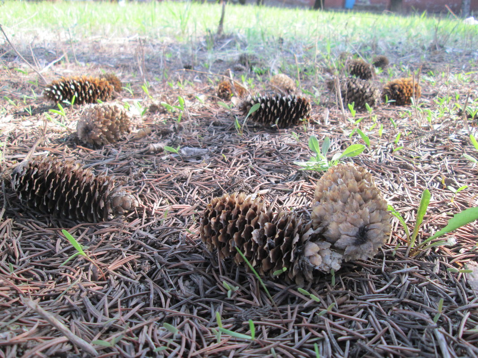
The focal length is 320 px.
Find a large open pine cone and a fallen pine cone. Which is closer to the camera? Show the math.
Large open pine cone: at (266, 238), depth ≈ 19.4 cm
Fallen pine cone: at (69, 190), depth ≈ 23.7 cm
Compare the depths: 19.4 < 23.7
Answer: large open pine cone
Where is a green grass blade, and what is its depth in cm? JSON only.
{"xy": [420, 214], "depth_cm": 20.2}
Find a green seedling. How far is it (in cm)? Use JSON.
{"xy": [322, 153], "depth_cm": 27.4}
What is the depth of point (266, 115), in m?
0.357
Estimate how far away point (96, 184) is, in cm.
24.2
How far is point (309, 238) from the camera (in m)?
0.193
